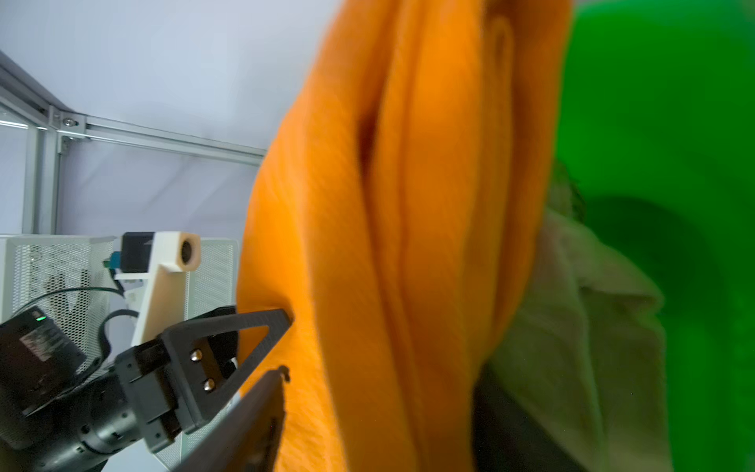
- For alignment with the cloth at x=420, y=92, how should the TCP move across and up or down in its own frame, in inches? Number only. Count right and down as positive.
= 0.4, -3.5
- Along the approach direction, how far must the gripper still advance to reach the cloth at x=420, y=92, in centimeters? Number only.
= 0.8
